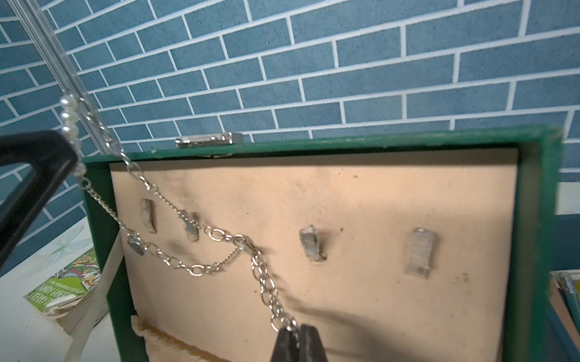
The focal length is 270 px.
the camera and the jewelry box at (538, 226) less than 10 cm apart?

Yep.

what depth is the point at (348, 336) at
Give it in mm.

The depth is 125 mm.

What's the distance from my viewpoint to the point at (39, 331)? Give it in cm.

The camera is 35.4 cm from the point at (39, 331).

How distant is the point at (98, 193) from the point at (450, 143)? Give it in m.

0.202 m

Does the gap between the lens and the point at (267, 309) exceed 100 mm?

Yep.

